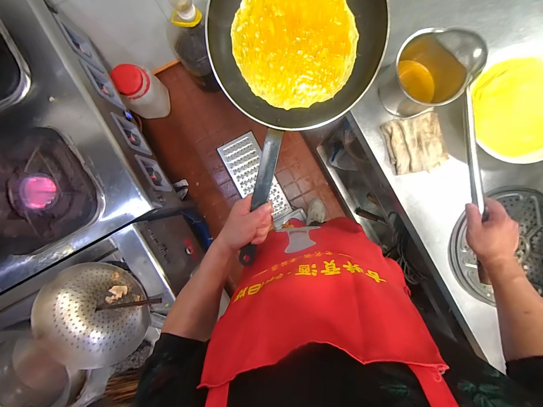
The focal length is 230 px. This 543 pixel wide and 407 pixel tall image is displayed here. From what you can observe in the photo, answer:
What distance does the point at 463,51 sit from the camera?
430 millimetres

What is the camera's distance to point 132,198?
67.8 cm

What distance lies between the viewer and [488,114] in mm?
610

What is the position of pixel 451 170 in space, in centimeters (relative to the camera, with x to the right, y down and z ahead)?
(51.6, -9.5, 66.4)

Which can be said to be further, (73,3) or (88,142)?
(73,3)

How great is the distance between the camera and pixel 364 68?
43.8cm

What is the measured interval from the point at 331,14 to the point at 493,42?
581 millimetres

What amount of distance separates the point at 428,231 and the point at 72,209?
1.02 metres

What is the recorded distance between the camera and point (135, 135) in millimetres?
875

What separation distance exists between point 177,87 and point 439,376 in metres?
1.62

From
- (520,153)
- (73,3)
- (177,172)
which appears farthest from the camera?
(177,172)

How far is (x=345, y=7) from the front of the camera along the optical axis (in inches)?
17.03

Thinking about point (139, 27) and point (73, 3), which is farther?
point (139, 27)

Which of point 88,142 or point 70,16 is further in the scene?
point 70,16

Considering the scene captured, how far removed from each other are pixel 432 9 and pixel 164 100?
1297mm

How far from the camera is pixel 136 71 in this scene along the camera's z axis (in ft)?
3.77

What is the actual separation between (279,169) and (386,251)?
75.6 cm

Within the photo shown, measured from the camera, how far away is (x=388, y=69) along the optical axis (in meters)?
0.63

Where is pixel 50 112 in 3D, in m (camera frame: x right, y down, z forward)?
(-0.635, -0.260, 0.667)

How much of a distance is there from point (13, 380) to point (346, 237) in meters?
1.14

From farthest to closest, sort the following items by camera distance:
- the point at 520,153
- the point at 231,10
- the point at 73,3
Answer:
the point at 73,3, the point at 520,153, the point at 231,10

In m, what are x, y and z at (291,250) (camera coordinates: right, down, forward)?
(0.038, 0.087, 0.433)

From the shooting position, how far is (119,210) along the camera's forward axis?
26.70 inches
